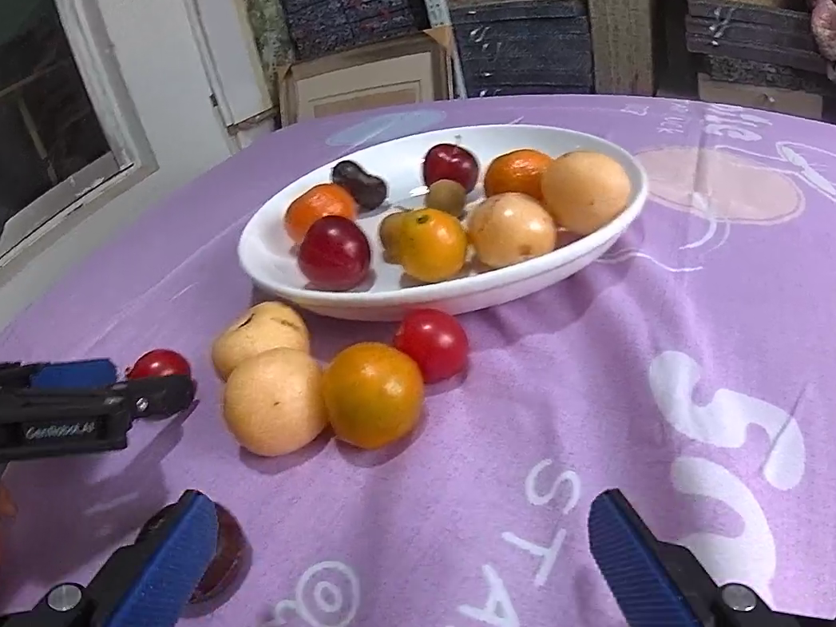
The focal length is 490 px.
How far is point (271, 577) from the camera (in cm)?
15.9
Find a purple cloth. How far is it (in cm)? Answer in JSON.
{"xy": [797, 365], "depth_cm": 16.6}
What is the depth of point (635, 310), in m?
0.21
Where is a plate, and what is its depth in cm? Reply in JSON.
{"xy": [402, 156], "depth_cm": 38.7}
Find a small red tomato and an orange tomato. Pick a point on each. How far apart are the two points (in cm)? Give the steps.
Small red tomato: at (433, 339), depth ≈ 19.6 cm
Orange tomato: at (326, 199), depth ≈ 29.3 cm
Gap in the image plane ≈ 11.0 cm
Depth gap = 29.3 - 19.6 = 9.7 cm
Total distance = sqrt(gap in the image plane^2 + depth gap^2) = sqrt(11.0^2 + 9.7^2) = 14.7 cm
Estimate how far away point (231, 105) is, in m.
1.43
